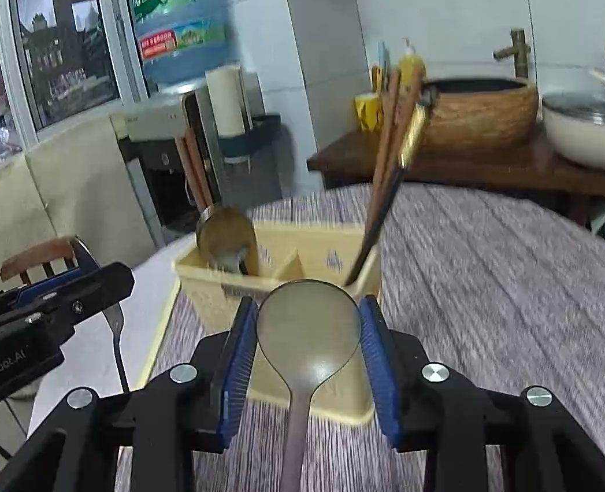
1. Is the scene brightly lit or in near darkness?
Brightly lit
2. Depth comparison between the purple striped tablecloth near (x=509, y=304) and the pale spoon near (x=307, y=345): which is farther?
the purple striped tablecloth
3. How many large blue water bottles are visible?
One
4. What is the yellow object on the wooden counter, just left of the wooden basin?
It is a yellow mug.
